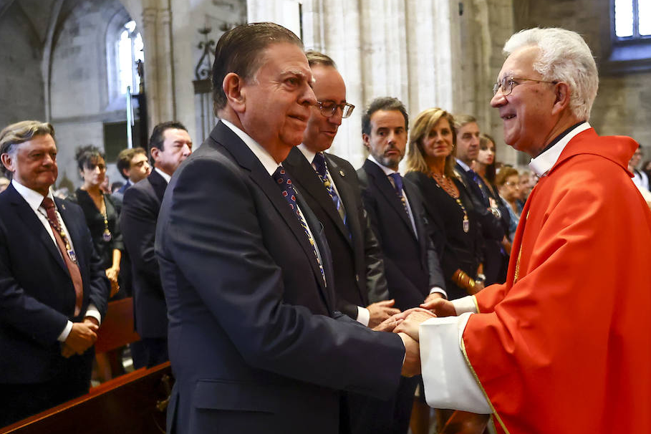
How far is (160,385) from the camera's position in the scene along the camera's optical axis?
8.86ft

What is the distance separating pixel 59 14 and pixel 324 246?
64.5 ft

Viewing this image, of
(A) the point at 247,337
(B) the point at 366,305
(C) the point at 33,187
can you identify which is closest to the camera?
(A) the point at 247,337

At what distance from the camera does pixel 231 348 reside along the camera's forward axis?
147cm

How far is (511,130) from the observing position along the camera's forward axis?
186 centimetres

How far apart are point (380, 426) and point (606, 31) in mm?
15677

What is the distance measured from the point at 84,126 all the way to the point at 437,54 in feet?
49.7

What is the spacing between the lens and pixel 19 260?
3.00m

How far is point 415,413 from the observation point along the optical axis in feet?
11.6

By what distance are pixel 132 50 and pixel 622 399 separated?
18.8 meters

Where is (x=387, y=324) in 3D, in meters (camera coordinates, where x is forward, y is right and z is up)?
(1.95, 0.18, -0.32)

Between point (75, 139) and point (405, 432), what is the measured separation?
17890mm

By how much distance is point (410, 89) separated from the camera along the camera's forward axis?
577cm

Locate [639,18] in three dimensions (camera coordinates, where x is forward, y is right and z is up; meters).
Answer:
(15.80, 7.65, 4.84)

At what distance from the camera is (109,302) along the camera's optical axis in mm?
4638

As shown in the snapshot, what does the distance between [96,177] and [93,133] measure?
13518 mm

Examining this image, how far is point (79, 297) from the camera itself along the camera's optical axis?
3.17 meters

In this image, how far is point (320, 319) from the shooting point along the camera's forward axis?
1455mm

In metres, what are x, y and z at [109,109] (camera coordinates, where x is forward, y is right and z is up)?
(18.67, -5.96, 2.95)

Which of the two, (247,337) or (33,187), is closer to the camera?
(247,337)

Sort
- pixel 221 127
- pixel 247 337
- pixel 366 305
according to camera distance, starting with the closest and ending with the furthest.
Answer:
pixel 247 337, pixel 221 127, pixel 366 305

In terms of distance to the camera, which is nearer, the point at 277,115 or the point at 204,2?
the point at 277,115
